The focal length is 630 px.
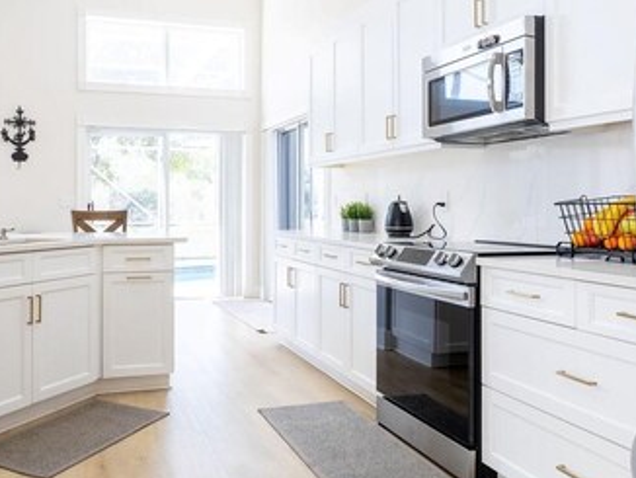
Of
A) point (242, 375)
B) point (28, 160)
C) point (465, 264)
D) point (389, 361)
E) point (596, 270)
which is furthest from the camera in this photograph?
point (28, 160)

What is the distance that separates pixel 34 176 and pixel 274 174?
252 centimetres

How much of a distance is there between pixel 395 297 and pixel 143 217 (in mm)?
4438

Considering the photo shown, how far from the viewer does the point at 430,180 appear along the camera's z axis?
3892 mm

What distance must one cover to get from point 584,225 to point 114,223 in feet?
10.9

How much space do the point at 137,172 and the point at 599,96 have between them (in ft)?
17.6

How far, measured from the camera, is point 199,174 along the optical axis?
708 centimetres

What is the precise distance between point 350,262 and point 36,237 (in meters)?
1.77

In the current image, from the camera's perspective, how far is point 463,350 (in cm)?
255

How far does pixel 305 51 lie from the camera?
5072mm

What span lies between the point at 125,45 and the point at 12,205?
2.11m

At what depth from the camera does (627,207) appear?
2225 millimetres

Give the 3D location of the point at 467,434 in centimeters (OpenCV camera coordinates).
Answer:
(57, 76, 256)

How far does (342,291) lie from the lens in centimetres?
376

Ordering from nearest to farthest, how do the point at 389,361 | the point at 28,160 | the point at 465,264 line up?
the point at 465,264
the point at 389,361
the point at 28,160

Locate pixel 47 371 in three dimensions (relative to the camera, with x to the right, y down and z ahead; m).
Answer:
(-1.39, 0.68, 3.11)

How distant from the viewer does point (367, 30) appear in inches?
157

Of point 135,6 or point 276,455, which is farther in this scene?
point 135,6

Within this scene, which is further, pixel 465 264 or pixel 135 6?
pixel 135 6

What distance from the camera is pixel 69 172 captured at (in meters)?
6.28

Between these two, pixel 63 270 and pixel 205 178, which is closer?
pixel 63 270

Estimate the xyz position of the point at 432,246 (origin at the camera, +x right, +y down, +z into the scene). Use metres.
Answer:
(0.50, 0.03, 2.87)

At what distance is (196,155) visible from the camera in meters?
7.04
